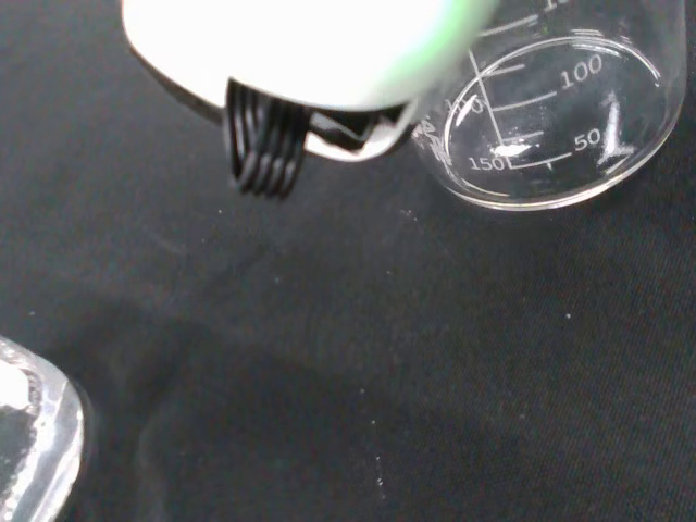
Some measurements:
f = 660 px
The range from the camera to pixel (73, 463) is 0.171 metres.
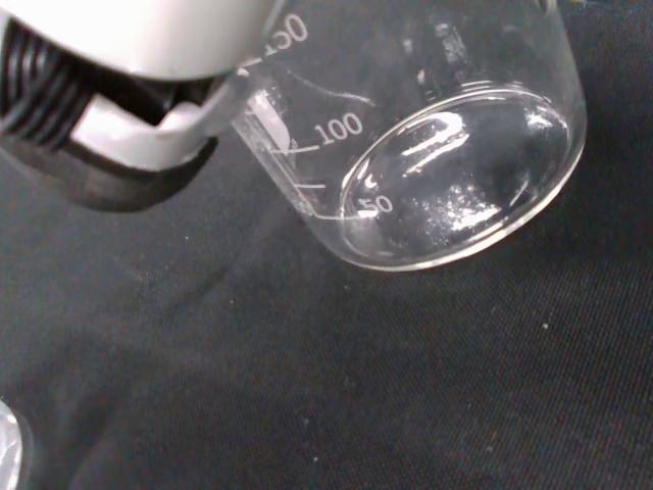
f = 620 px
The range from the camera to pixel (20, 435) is 0.159 metres.
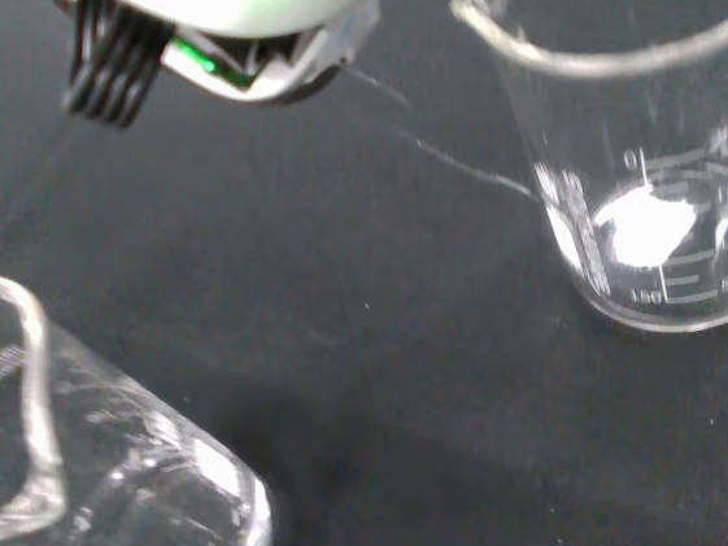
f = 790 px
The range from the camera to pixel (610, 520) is 0.201 metres.
